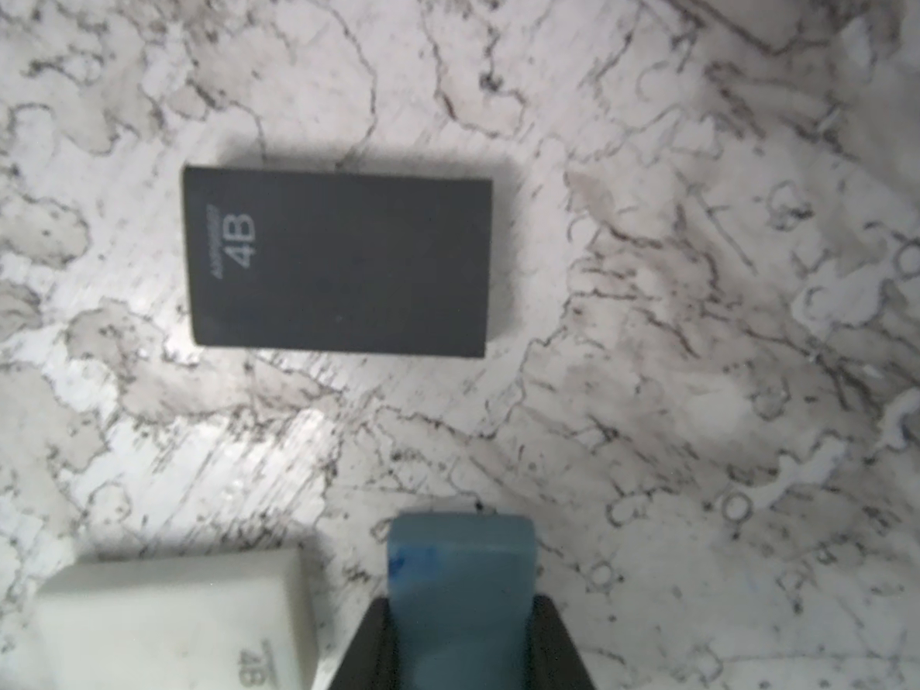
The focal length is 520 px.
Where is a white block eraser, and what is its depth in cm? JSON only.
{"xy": [178, 633], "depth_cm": 9.4}
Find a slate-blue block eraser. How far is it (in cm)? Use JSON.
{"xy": [459, 587], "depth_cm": 8.5}
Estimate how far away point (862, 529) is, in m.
0.097
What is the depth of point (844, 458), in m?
0.095
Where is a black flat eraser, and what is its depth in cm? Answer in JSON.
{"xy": [339, 262], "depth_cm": 8.0}
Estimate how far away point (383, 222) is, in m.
0.079
